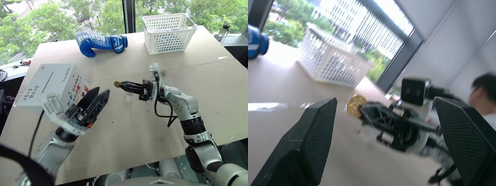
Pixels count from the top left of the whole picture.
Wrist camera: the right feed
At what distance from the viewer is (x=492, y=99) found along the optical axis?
0.87 meters

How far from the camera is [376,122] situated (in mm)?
203

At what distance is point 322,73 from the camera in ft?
1.58

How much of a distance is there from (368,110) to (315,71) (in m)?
0.33

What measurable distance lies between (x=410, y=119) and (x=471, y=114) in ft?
0.46

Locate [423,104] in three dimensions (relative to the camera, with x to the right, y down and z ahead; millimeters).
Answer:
(73, 16, 218)

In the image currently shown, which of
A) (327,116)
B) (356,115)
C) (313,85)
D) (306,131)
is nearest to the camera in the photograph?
(306,131)

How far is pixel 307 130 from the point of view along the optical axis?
61mm

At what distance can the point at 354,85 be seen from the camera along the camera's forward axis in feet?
2.10

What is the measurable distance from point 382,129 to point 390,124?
0.01 metres

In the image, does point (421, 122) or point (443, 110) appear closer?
point (443, 110)

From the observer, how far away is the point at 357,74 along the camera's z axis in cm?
60.6

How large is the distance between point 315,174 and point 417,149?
17.9 centimetres

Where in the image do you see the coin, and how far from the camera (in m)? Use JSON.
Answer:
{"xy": [356, 105], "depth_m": 0.194}

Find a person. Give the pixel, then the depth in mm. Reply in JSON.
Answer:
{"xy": [485, 93], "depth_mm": 879}

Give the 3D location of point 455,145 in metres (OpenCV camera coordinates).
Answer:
(0.043, 0.027, 0.077)

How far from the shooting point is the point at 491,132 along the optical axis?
0.06 meters

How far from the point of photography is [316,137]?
0.221 ft

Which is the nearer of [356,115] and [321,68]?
[356,115]
